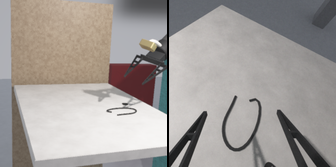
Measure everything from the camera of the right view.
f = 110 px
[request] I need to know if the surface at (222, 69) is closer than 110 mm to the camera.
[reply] no
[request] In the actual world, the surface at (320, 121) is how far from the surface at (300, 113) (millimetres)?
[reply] about 54 mm
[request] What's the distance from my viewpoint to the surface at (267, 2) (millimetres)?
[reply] about 2278 mm
